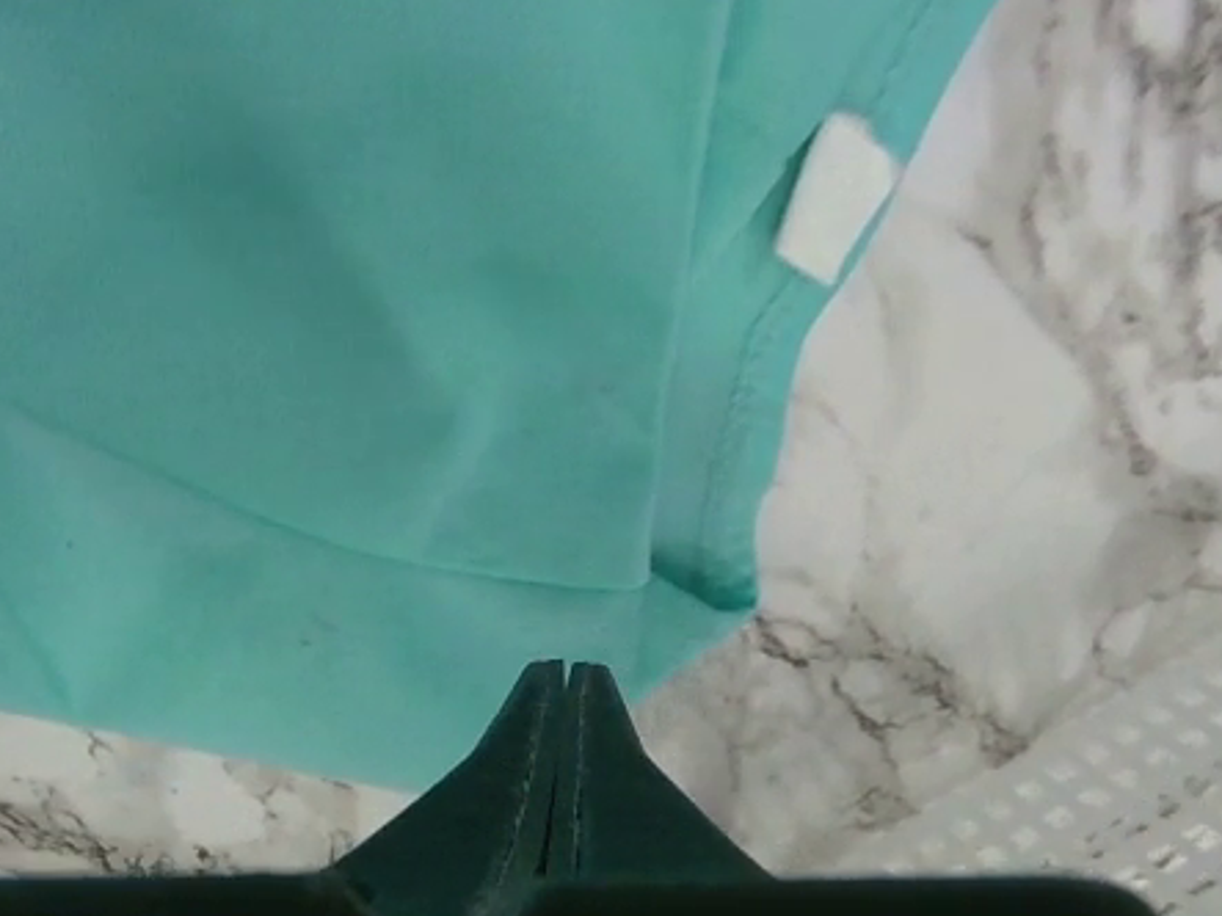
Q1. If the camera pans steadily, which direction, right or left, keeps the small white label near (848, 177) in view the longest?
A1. right

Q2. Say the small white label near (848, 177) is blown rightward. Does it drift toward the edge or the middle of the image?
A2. the edge

